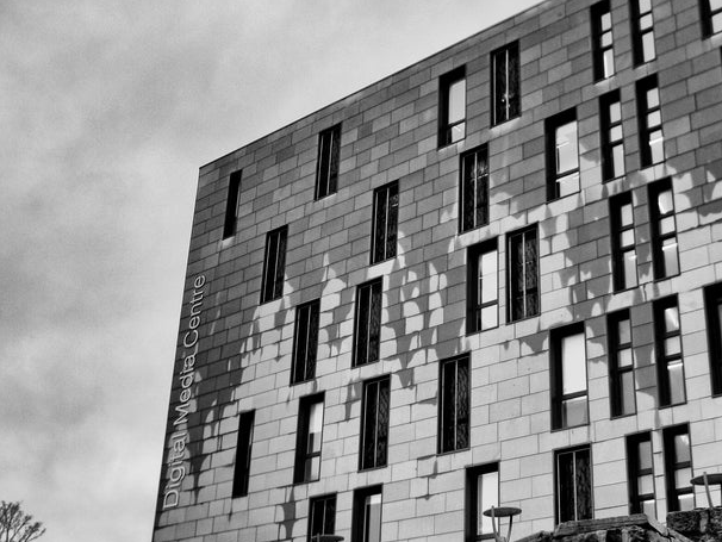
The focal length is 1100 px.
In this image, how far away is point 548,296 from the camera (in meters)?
30.3

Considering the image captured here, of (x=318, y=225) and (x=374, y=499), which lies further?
(x=318, y=225)

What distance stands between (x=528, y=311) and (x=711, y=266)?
543cm

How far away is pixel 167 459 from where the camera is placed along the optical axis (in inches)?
1516

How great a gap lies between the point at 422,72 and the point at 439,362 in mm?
10897

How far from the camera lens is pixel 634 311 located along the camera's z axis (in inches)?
1111

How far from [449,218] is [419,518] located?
918 cm

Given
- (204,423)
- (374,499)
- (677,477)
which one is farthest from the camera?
(204,423)

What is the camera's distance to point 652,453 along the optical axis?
26576 millimetres

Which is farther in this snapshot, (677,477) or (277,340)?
(277,340)

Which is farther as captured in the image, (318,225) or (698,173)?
(318,225)

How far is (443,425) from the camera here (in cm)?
3136

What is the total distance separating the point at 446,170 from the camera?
3483cm

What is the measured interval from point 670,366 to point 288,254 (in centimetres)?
1528

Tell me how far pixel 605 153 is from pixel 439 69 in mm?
7970

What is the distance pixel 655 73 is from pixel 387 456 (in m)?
13.3

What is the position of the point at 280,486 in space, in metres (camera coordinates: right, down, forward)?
(-2.50, 6.71, 34.31)

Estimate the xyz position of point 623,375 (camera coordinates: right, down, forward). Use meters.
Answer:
(6.65, 2.65, 28.10)

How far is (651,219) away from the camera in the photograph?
29.0m

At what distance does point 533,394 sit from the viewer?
29.5m

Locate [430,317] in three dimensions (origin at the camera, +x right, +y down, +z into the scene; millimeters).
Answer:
(2075, 1383, 32873)

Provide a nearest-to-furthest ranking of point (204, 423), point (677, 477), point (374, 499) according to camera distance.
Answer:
1. point (677, 477)
2. point (374, 499)
3. point (204, 423)

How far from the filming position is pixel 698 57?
1185 inches
